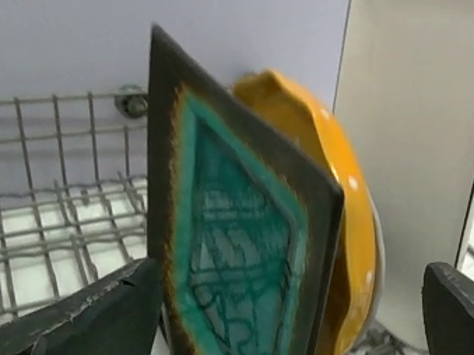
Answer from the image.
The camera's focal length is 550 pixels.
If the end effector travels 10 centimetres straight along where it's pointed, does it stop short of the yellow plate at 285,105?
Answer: yes
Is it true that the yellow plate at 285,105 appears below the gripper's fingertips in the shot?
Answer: no
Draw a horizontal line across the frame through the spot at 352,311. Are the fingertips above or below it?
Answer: above
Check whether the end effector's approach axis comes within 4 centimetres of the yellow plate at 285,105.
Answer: no
